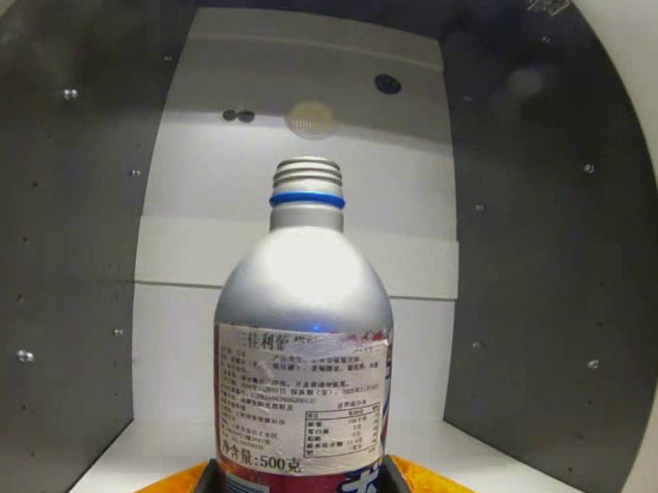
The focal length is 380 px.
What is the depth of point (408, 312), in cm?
40.6
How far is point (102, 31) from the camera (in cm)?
16.6
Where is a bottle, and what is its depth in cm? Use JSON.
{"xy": [303, 388], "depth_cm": 9.5}
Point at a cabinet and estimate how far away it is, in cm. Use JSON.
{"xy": [25, 256], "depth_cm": 15.2}
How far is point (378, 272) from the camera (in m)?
0.40
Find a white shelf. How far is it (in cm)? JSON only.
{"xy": [507, 475], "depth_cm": 24.7}
